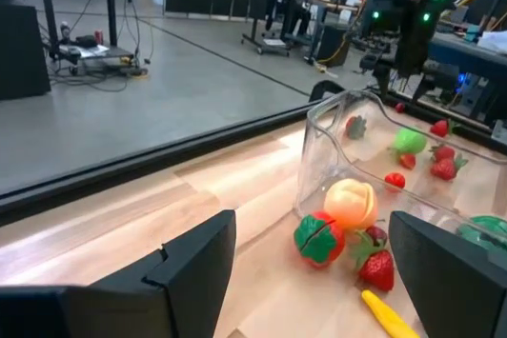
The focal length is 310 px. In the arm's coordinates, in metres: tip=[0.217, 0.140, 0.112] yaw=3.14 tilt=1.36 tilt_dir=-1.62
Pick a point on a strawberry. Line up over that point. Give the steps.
Strawberry: pixel (379, 269)
Going straight down, the gripper lands: below the image
Offset right in the image: about 0.103 m
Offset up in the image: about 0.104 m
Image right, in the arm's axes = (cos(yaw), sin(yaw)) = (cos(3.14), sin(3.14)) = (-1.000, 0.002)
Image up, in the arm's axes = (-sin(yaw), cos(yaw)) = (-0.002, -1.000)
Move = offset right * image right + offset up * image up = 0.103 * (-1.000, 0.002) + 0.104 * (-0.002, -1.000) = (-0.103, -0.104) m
Target = tip + move = (0.217, 0.140) + (-0.103, -0.104) = (0.114, 0.036) m
Length of the move = sqrt((-0.103)^2 + (-0.104)^2) = 0.146 m
Lined up before the move (within 0.02 m)? 0.146 >= 0.02, so no
